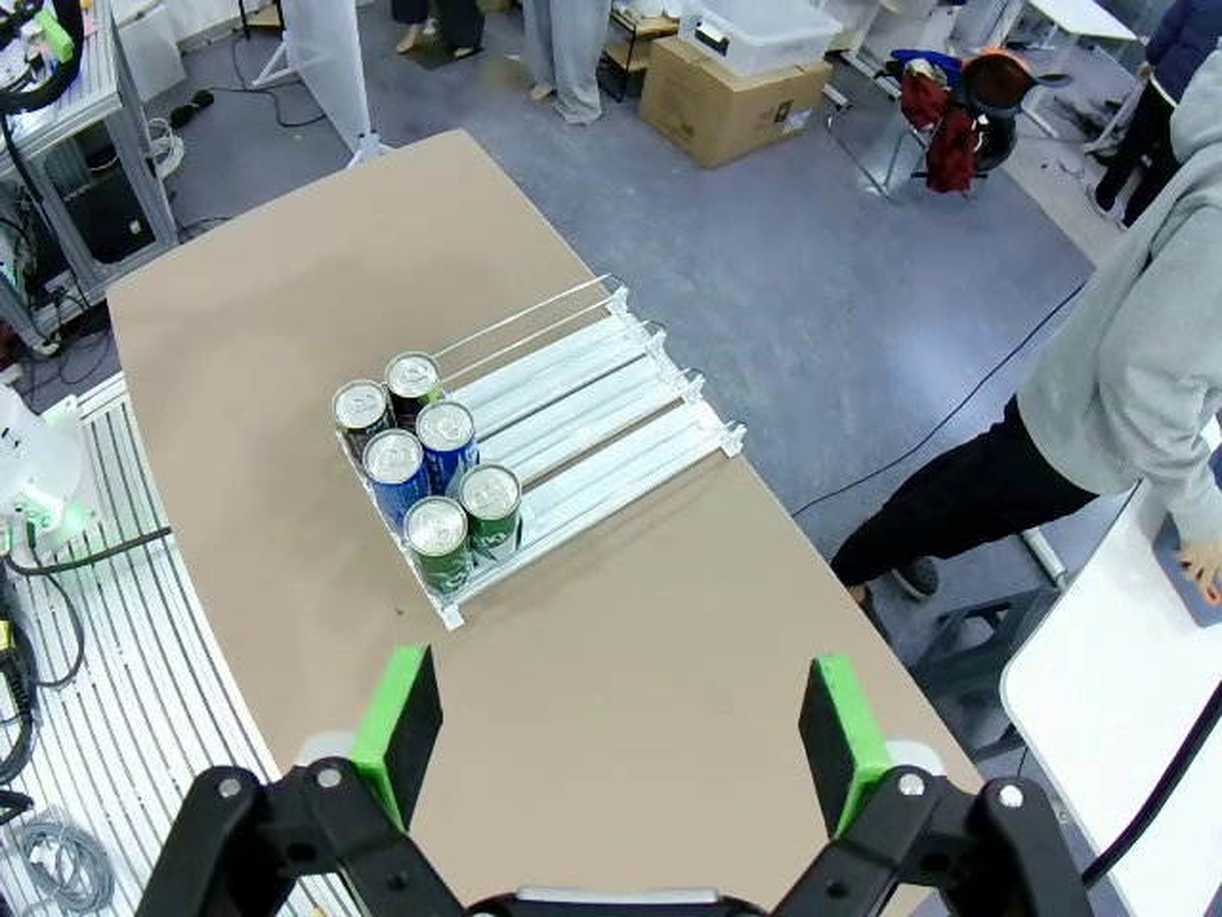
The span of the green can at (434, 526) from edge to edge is 5 cm.
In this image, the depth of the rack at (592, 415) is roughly 76 cm.
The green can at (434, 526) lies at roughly 54 cm from the camera.
